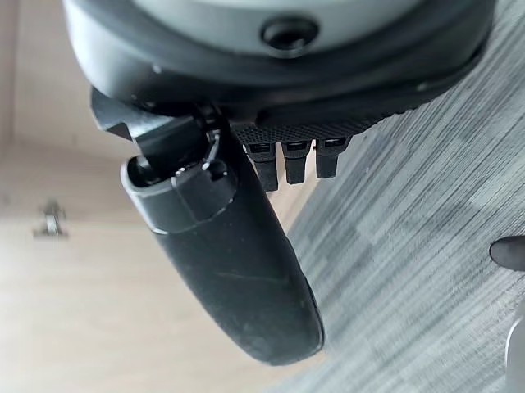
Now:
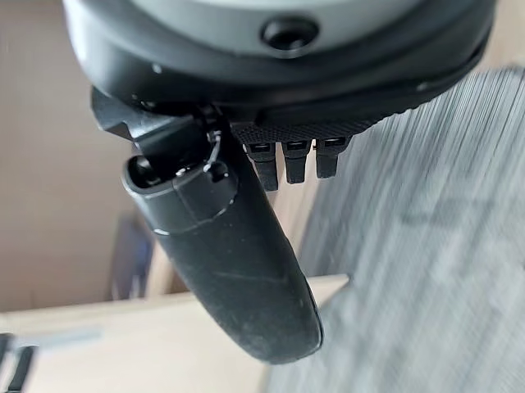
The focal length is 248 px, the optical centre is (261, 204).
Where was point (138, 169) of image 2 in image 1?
on the gripper
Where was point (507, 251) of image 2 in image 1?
out of view
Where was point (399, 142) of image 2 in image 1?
hidden
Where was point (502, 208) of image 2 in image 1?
out of view
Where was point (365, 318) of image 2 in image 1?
[370, 234]
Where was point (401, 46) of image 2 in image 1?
on the gripper
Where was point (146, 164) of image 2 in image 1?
on the gripper
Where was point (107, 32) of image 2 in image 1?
on the gripper
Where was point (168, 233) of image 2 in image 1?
on the gripper
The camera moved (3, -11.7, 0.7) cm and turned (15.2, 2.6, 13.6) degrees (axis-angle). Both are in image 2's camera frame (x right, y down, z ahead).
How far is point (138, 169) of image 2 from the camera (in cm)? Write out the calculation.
Same point in image 1: it moves with the camera, so can't triangulate
Depth ≈ 6.5 cm
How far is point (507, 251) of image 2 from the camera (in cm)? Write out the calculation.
Same point in image 1: out of view, so can't triangulate
Depth ≈ 48.8 cm
